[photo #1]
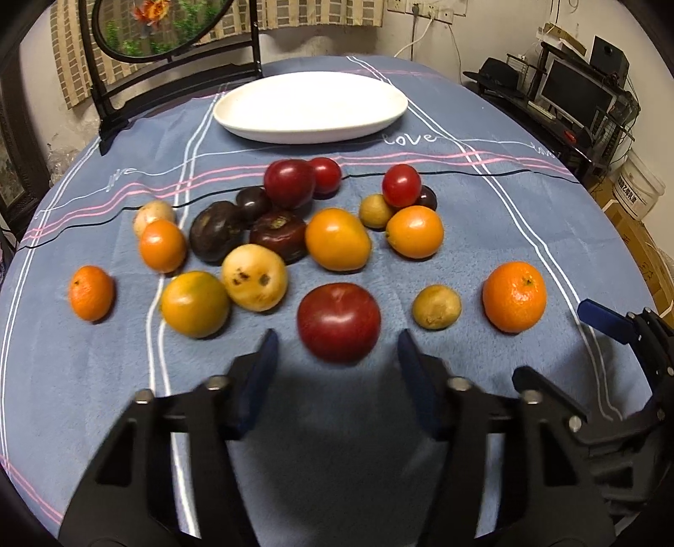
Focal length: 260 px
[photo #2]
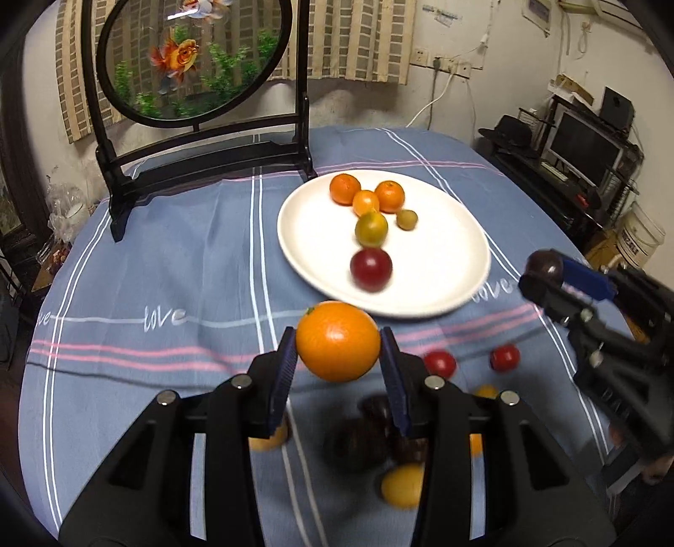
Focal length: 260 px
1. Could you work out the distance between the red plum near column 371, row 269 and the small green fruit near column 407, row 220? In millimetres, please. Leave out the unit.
118
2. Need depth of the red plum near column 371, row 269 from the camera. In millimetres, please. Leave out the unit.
236
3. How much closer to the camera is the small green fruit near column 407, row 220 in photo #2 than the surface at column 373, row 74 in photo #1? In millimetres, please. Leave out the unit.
78
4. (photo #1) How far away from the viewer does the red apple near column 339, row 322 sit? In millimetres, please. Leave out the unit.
111
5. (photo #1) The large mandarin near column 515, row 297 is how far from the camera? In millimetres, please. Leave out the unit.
123
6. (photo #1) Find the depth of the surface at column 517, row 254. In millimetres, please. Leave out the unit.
177
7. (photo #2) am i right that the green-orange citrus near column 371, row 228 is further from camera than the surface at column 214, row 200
nope
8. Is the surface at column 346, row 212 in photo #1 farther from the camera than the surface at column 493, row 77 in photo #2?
nope
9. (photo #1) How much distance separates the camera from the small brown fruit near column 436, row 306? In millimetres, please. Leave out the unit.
132
